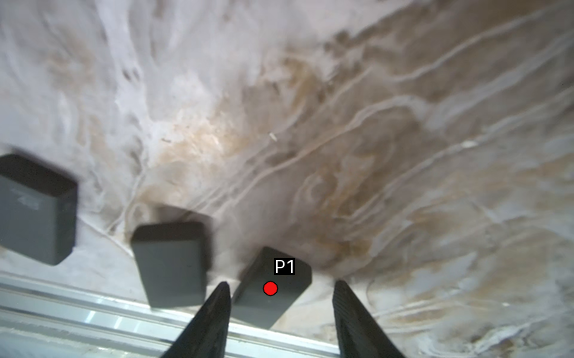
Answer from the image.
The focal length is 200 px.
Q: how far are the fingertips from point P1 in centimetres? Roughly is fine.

1

